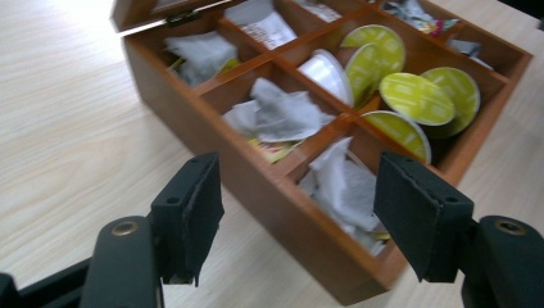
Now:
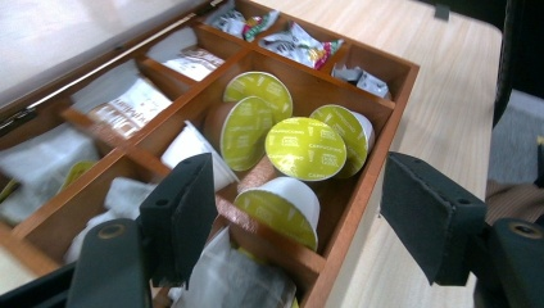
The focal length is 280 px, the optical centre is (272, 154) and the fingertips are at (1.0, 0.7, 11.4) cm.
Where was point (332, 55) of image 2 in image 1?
[445, 31]
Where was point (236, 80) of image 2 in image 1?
[358, 30]
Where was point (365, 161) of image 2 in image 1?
[469, 123]
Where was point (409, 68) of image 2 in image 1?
[522, 55]
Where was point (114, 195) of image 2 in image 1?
[258, 90]
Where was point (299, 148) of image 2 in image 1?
[412, 96]
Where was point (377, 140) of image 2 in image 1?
[483, 109]
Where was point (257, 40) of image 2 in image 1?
[377, 3]
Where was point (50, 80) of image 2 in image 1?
out of view
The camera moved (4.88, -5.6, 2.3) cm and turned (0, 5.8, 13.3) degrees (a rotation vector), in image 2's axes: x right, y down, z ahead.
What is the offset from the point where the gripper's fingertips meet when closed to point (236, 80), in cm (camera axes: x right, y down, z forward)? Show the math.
Match in image 1: (358, 30)
Lens distortion: small
Corrected for the turn = (358, 30) rotated by (0, -5.8, -13.3) degrees = (298, 20)
Shift in x = 298 - 236 = 62 px
Pixels from centre = 298 - 272 = 26 px
Depth = (focal length · move right - pixels from centre · move ahead) / shift = (280 · 4.88 - 26 · 2.3) / 62 = (1366.4 - 59.8) / 62 = 1306.6 / 62 = 21.1 cm
Right of the camera = (x - centre x) · depth / focal length = (236 - 272) · 21.1 / 280 = -2.7 cm
Down from the camera = (y - centre y) · depth / focal length = (80 - 154) · 21.1 / 280 = -5.6 cm
From the fingertips = (right, down, depth) - fingertips = (-2.7, -5.6, 21.1) - (1.0, 0.7, 11.4) = (-3.7, -6.3, 9.7) cm
Would closing now pinch that exact spot? no
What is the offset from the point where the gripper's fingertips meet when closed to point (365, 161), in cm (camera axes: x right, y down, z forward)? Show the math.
Match in image 1: (469, 123)
Lens distortion: small
Corrected for the turn = (469, 123) rotated by (0, -5.8, -13.3) degrees = (418, 86)
Shift in y = 86 - 161 = -75 px
Pixels from centre = 86 - 154 = -68 px
Depth = (focal length · move down - pixels from centre · move ahead) / shift = (280 · (-5.6) - (-68) · 2.3) / (-75) = (-1568 - (-156.4)) / (-75) = -1411.6 / (-75) = 18.8 cm
Right of the camera = (x - centre x) · depth / focal length = (365 - 272) · 18.8 / 280 = 6.2 cm
Down from the camera = (y - centre y) · depth / focal length = (161 - 154) · 18.8 / 280 = 0.5 cm
From the fingertips = (right, down, depth) - fingertips = (6.2, 0.5, 18.8) - (1.0, 0.7, 11.4) = (5.2, -0.2, 7.4) cm
Would closing now pinch that exact spot? no
